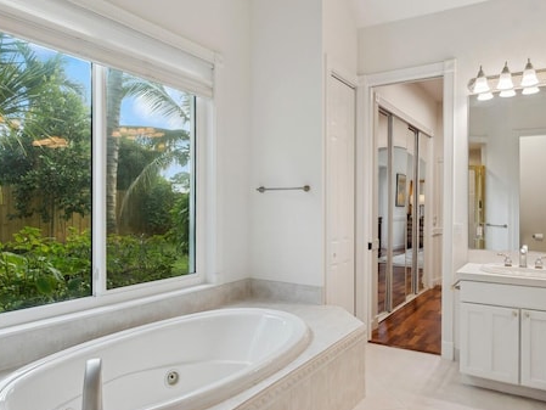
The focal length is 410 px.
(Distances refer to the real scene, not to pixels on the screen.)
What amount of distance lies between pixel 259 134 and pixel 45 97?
1.51m

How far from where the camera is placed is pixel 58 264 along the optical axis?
2.16 metres

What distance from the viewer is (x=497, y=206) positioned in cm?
303

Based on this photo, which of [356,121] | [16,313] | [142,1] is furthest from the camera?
[356,121]

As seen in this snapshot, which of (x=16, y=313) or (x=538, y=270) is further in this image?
(x=538, y=270)

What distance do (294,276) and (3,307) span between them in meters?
1.78

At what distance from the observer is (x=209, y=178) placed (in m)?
2.94

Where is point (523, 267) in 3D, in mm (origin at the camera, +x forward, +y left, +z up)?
(2800, -1763, -436)

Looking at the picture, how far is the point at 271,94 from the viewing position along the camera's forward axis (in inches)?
124

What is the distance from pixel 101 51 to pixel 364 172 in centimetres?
218

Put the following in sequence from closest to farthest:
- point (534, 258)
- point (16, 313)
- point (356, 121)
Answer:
point (16, 313) < point (534, 258) < point (356, 121)

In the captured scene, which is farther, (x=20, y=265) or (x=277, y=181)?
(x=277, y=181)

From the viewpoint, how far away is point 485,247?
3.08 meters

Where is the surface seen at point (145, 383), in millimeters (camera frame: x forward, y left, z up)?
(2166, 649, -915)

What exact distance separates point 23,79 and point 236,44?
5.09ft

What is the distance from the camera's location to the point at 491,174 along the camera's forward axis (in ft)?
10.0

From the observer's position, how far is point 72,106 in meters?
2.21

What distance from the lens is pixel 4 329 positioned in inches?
74.5

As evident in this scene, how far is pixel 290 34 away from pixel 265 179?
1.09m

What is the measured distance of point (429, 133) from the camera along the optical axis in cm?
551

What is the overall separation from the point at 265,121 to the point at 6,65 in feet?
5.55

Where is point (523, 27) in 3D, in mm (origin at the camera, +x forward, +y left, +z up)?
(2894, -1831, 1297)
